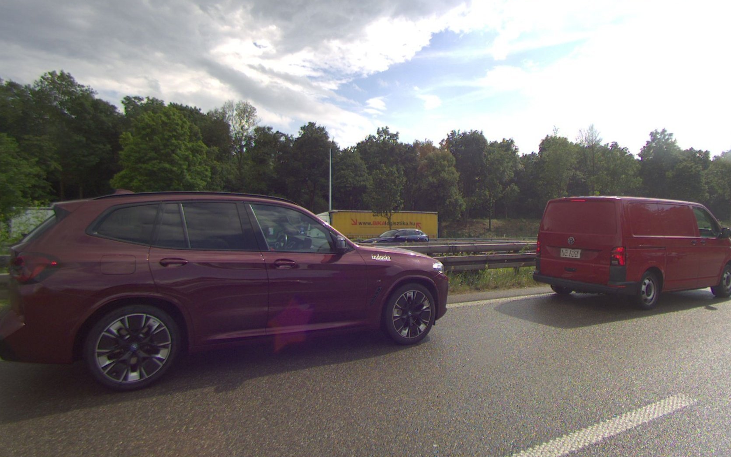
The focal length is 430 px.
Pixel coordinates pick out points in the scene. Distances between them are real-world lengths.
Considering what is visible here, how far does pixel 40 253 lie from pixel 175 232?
3.20ft

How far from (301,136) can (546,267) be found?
5866cm

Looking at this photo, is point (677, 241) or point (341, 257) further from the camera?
point (677, 241)

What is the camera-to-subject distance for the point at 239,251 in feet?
13.6

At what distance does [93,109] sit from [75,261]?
65.6 meters

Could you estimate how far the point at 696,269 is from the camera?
8.09 metres

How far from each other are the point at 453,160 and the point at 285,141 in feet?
91.0

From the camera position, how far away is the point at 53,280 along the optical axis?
3.50 metres

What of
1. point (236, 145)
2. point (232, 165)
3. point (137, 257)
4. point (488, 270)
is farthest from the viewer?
point (232, 165)

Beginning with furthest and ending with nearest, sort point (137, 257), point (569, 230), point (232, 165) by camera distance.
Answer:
point (232, 165)
point (569, 230)
point (137, 257)

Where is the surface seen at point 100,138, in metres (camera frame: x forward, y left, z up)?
(57.10, 34.48, 11.33)

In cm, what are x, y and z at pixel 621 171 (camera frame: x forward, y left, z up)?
(7171, -4383, 943)

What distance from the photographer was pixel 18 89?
210 feet

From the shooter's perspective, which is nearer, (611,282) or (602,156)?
(611,282)

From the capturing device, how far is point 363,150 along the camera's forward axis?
68424mm

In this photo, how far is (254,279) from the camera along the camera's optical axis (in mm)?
4147

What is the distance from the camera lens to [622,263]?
7018 millimetres

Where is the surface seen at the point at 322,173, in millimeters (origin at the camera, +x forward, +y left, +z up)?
(62930, 6199, 7772)

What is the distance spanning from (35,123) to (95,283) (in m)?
76.1

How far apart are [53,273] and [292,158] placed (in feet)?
196

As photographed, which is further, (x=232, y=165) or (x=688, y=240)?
(x=232, y=165)

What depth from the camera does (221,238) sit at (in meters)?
4.34

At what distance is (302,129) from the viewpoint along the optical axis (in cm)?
6512
